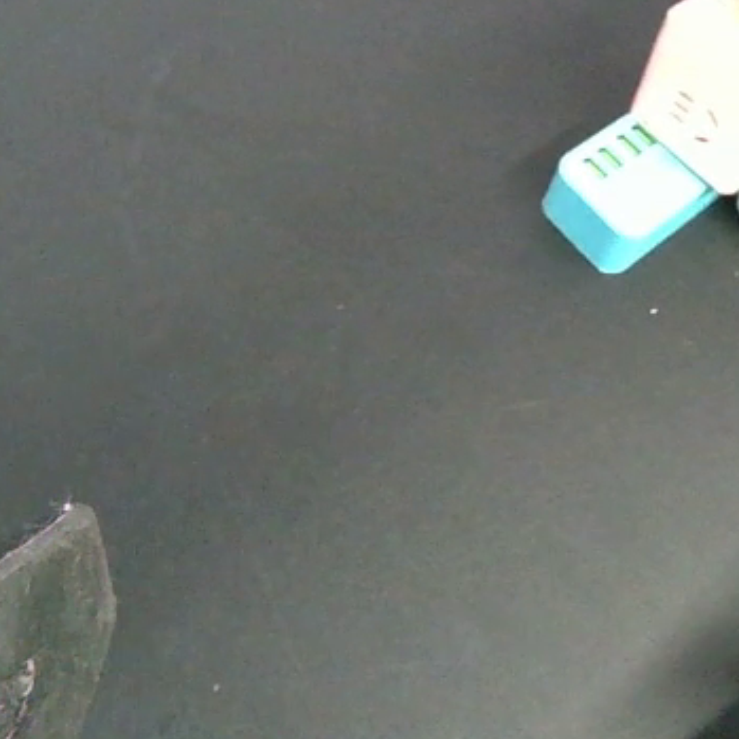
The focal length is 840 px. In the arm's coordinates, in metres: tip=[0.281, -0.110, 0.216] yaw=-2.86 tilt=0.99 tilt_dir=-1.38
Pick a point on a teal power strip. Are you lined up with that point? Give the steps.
Teal power strip: pixel (619, 193)
Where the gripper would land if lowered straight down: (402, 702)
Error right in the picture ≈ 0.075 m
Error up in the picture ≈ 0.188 m
Picture right, in the arm's axes = (cos(yaw), sin(yaw)) = (cos(-2.86), sin(-2.86)) = (-0.961, -0.278)
Picture up, in the arm's axes = (-sin(yaw), cos(yaw)) = (0.278, -0.961)
Move = error right × picture right + error up × picture up = 0.075 × (-0.961, -0.278) + 0.188 × (0.278, -0.961) = (-0.020, -0.202) m
Target = tip + move = (0.281, -0.110) + (-0.020, -0.202) = (0.261, -0.312) m
Length of the move = √((-0.020)² + (-0.202)²) = 0.203 m
Lined up (within 0.02 m)? 0.203 ≥ 0.02, so no
